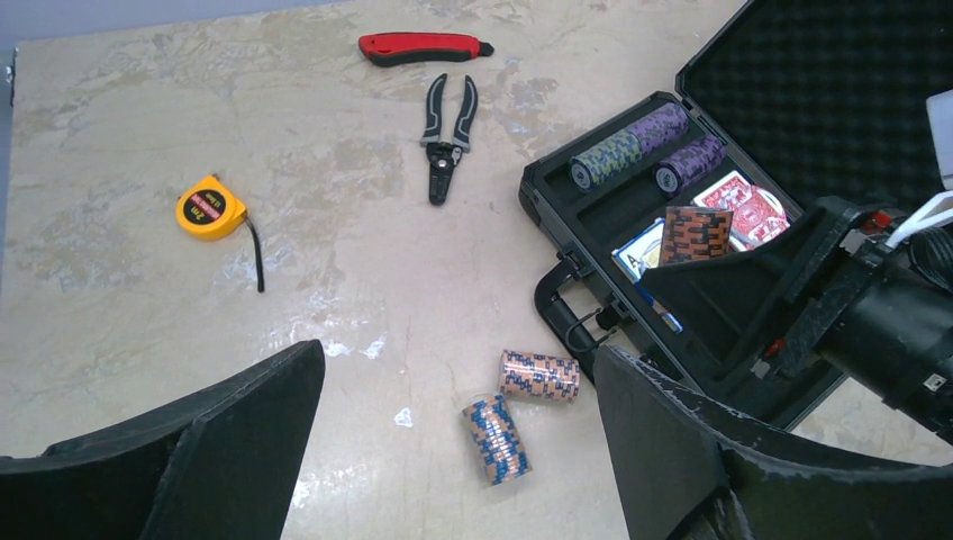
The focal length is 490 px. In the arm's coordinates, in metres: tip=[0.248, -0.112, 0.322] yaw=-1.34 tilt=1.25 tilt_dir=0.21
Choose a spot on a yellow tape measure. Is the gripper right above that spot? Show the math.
Yellow tape measure: at (209, 210)
Going straight down, the gripper lands at: (449, 440)
Offset right in the image ≈ -0.245 m
Offset up in the image ≈ 0.208 m
Image right, in the arm's axes = (cos(yaw), sin(yaw)) = (cos(-1.34), sin(-1.34)) = (0.229, -0.973)
Image up, in the arm's axes = (-sin(yaw), cos(yaw)) = (0.973, 0.229)
Move = offset right * image right + offset up * image up = -0.245 * (0.229, -0.973) + 0.208 * (0.973, 0.229) = (0.146, 0.286) m
New position = tip + move = (0.248, -0.112) + (0.146, 0.286) = (0.394, 0.174) m
Distance to move = sqrt(0.146^2 + 0.286^2) = 0.321 m
Lined up (within 0.02 m)? 0.321 >= 0.02, so no
